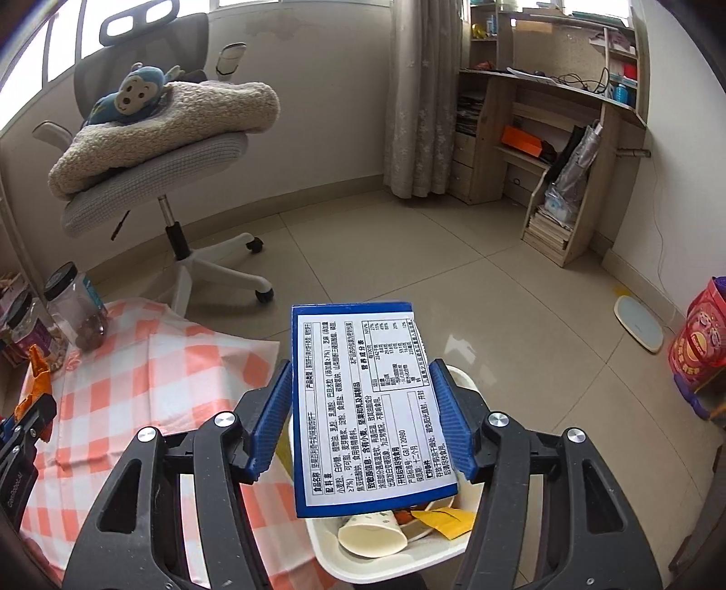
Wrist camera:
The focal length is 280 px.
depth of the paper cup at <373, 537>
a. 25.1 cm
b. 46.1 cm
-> a
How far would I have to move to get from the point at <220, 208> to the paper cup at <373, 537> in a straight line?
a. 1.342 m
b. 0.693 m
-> a
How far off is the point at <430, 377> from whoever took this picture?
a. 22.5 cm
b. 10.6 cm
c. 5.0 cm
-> b
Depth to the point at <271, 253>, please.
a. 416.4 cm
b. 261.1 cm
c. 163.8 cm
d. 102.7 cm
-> d
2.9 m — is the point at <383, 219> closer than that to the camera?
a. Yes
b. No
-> a
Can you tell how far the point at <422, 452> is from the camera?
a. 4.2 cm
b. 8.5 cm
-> b
